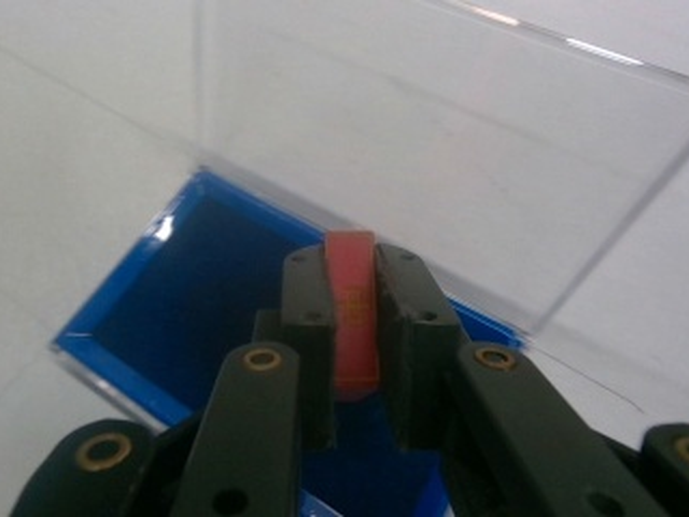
(1) From where this photo was taken, how far away is the small flat red block at 352,309, in mm? Tell me briefly.
Solution: The small flat red block at 352,309 has a depth from the camera of 99mm.
(2) What's the camera depth reading for the shallow blue box at 207,291, in mm? Tell me briefly.
Solution: The range from the camera to the shallow blue box at 207,291 is 160mm.
(3) Along the viewing direction, how far away is point 80,132, in mm? Tell me briefly.
Solution: The camera sees point 80,132 at a depth of 208mm.
(4) How far from the shallow blue box at 207,291 is point 164,449, in mm? Tell me briefly.
Solution: distance from point 164,449 to the shallow blue box at 207,291 is roughly 103mm
